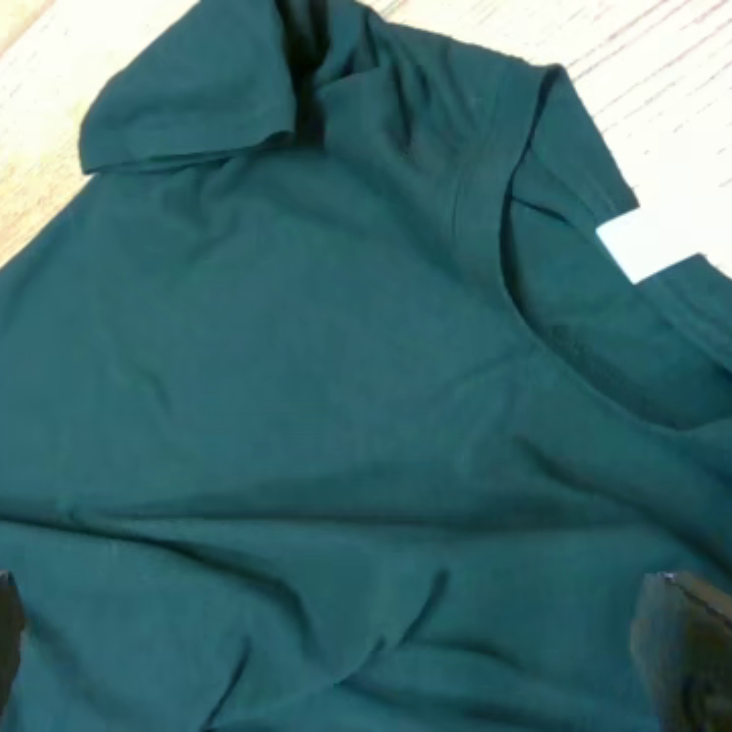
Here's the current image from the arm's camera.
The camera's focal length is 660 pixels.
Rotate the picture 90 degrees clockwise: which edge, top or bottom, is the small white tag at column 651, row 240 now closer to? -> bottom
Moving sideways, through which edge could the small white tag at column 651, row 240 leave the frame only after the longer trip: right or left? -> left
